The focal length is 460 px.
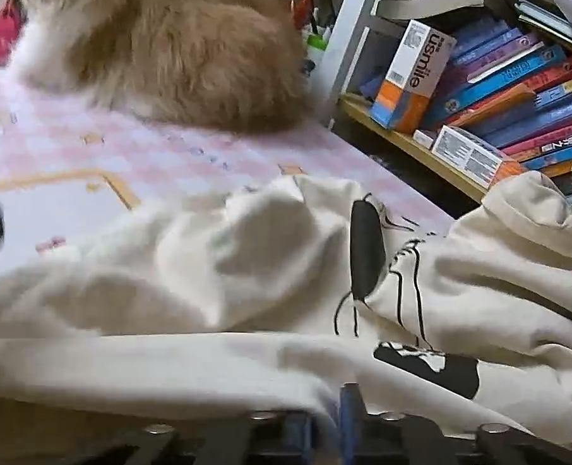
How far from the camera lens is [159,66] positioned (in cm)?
49.1

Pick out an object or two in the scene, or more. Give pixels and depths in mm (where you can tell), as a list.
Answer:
- cat [174, 45]: 490 mm
- cream hoodie [275, 297]
- pink checked mat [187, 152]: 443 mm

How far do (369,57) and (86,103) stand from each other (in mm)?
399

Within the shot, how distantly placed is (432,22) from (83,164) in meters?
0.48

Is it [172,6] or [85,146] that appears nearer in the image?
[85,146]

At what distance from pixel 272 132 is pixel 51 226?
327mm

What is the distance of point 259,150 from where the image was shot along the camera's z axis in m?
0.50

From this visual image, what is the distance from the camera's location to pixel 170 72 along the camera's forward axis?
0.49 m

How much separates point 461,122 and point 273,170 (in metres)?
0.27

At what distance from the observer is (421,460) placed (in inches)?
2.86

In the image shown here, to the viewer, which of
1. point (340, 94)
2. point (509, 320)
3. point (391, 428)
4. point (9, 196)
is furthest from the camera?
point (340, 94)

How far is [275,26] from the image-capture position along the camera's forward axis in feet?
1.71

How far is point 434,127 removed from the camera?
0.62 metres

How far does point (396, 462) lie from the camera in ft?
0.27

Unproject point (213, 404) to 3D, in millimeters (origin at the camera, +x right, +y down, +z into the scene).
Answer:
(-20, 46, 122)

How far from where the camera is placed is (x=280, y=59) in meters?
0.53

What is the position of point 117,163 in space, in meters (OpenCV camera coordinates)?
(-0.145, -0.061, 0.387)

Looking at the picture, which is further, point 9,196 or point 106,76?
point 106,76
